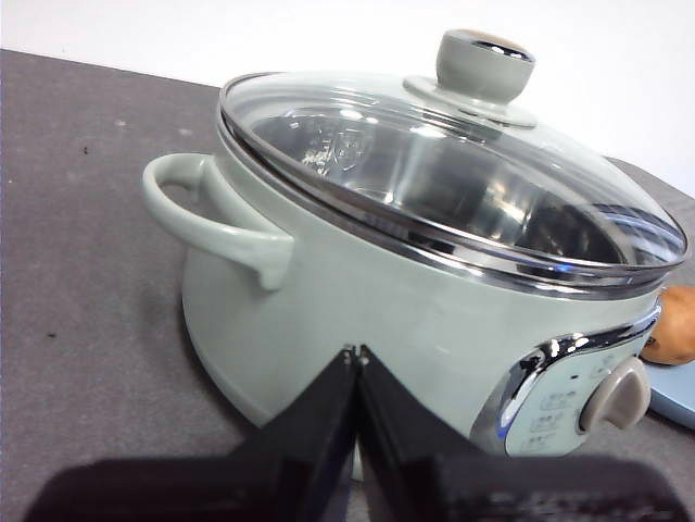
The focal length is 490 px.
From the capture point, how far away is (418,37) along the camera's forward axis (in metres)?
0.774

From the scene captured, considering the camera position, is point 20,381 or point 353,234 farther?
point 20,381

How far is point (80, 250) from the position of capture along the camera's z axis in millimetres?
330

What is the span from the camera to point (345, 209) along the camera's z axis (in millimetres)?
174

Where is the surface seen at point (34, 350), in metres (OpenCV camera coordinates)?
(-0.166, 0.046, 0.255)

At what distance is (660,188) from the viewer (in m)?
0.990

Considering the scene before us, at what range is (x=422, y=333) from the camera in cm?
18.0

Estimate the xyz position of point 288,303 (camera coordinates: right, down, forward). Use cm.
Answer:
(-2.7, 1.7, 19.4)

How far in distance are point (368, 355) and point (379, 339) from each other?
0.062 meters

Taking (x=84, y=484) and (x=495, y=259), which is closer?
(x=84, y=484)

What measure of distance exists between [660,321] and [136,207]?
42.5 centimetres

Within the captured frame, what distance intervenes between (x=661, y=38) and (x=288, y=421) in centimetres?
105.3

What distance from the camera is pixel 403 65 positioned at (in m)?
0.795

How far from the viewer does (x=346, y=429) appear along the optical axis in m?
0.108

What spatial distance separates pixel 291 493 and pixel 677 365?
0.444 metres

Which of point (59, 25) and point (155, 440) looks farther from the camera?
point (59, 25)

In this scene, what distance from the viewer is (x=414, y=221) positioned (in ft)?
0.547
